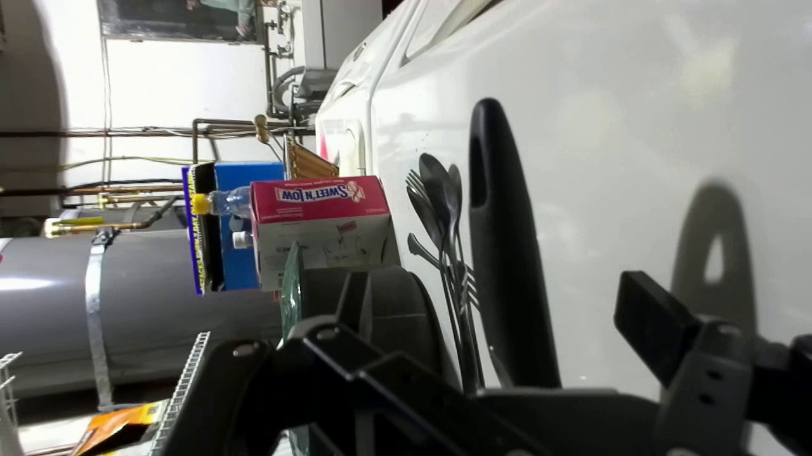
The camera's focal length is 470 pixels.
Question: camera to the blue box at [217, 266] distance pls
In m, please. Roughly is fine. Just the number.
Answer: 1.05

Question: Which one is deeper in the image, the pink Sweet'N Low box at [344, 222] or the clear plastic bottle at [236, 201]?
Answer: clear plastic bottle

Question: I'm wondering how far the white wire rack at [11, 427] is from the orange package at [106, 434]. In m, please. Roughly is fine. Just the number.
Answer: 0.36

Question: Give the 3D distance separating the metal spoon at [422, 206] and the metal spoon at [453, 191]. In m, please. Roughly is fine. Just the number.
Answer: 0.04

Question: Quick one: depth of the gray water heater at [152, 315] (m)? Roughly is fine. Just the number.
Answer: 1.32

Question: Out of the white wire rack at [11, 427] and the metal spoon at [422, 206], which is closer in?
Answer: metal spoon

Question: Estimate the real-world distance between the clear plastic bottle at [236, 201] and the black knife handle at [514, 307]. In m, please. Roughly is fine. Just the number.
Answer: 0.74

